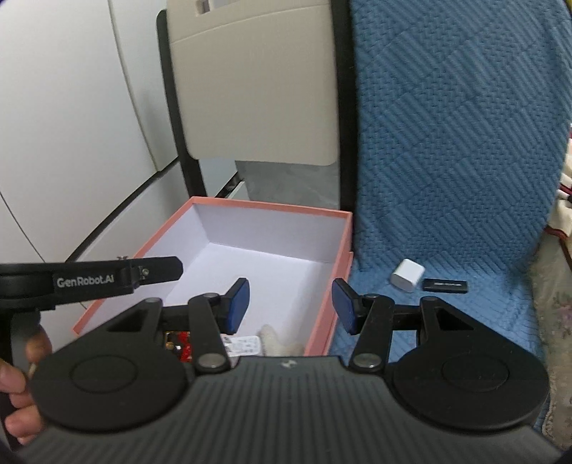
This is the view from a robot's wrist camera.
Point [63, 174] or point [226, 9]: which one is farther away from the camera?

point [63, 174]

Find the distance between point [319, 317] and the camera. Give it in cm. Number only.

25.2

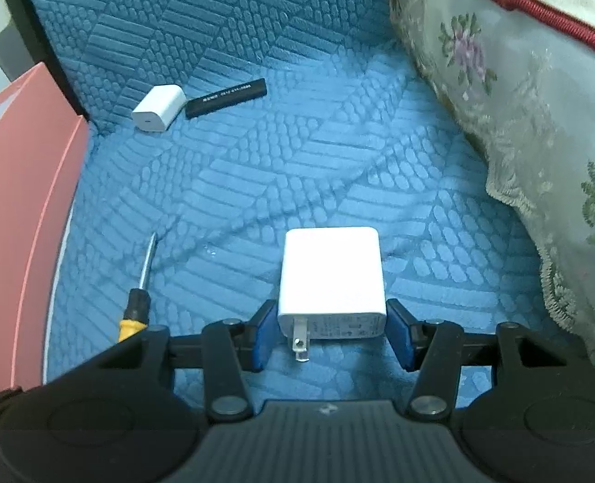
Point [194, 174] or point [457, 93]: which one is farther away from the camera?

point [194, 174]

Find the distance between point [432, 11] and the camera. Give it in cm. Number only.

21.0

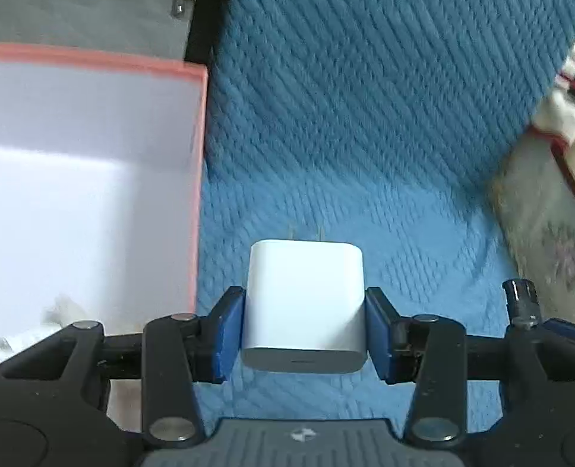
Find the distance between point [572, 161] and the camera. Give it in cm. Number only.

40.4

